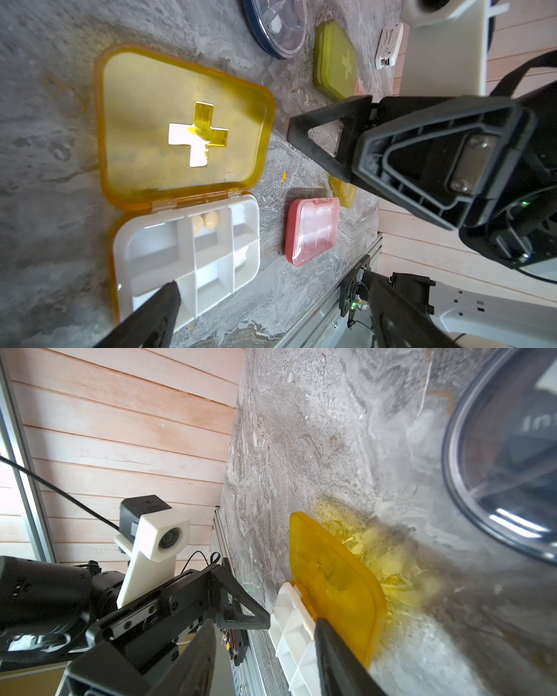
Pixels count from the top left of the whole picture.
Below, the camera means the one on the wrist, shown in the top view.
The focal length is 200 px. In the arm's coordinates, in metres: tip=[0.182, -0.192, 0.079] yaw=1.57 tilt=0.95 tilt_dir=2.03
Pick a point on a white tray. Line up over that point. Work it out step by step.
White tray: at (187, 250)
Spot straight below the gripper: (211, 255)
Gap right in the picture: about -0.015 m
Gap up in the picture: about 0.008 m
Picture right, in the arm's axes = (cos(yaw), sin(yaw)) = (cos(1.57), sin(1.57)) = (0.001, 1.000)
Picture up, in the arm's axes = (-sin(yaw), cos(yaw)) = (-1.000, 0.001)
Move = gap right * picture right + gap up * picture up = -0.015 * (0.001, 1.000) + 0.008 * (-1.000, 0.001) = (-0.008, -0.015) m
New position = tip + move = (0.182, -0.192) + (-0.008, -0.015) = (0.174, -0.207) m
Distance to move = sqrt((-0.008)^2 + (-0.015)^2) = 0.017 m
Lined up already (within 0.02 m)? 0.017 < 0.02, so yes
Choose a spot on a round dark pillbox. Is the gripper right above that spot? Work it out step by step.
Round dark pillbox: at (277, 24)
Spot straight below the gripper: (211, 255)
Gap right in the picture: about 0.060 m
Gap up in the picture: about 0.158 m
Picture right, in the arm's axes = (cos(yaw), sin(yaw)) = (cos(1.57), sin(1.57)) = (0.001, 1.000)
Picture up, in the arm's axes = (-sin(yaw), cos(yaw)) = (-1.000, 0.001)
Move = gap right * picture right + gap up * picture up = 0.060 * (0.001, 1.000) + 0.158 * (-1.000, 0.001) = (-0.158, 0.060) m
New position = tip + move = (0.182, -0.192) + (-0.158, 0.060) = (0.024, -0.132) m
Distance to move = sqrt((-0.158)^2 + 0.060^2) = 0.169 m
Lined up (within 0.02 m)? 0.169 >= 0.02, so no
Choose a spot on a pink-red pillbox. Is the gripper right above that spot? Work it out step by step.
Pink-red pillbox: at (312, 229)
Spot straight below the gripper: (211, 255)
Gap right in the picture: about 0.120 m
Gap up in the picture: about -0.014 m (measured in the arm's xy plane; from this camera angle, the point appears above the landing spot)
Picture right, in the arm's axes = (cos(yaw), sin(yaw)) = (cos(1.57), sin(1.57)) = (0.001, 1.000)
Picture up, in the arm's axes = (-sin(yaw), cos(yaw)) = (-1.000, 0.001)
Move = gap right * picture right + gap up * picture up = 0.120 * (0.001, 1.000) + (-0.014) * (-1.000, 0.001) = (0.014, 0.120) m
New position = tip + move = (0.182, -0.192) + (0.014, 0.120) = (0.196, -0.072) m
Distance to move = sqrt(0.014^2 + 0.120^2) = 0.121 m
Lined up (within 0.02 m)? 0.121 >= 0.02, so no
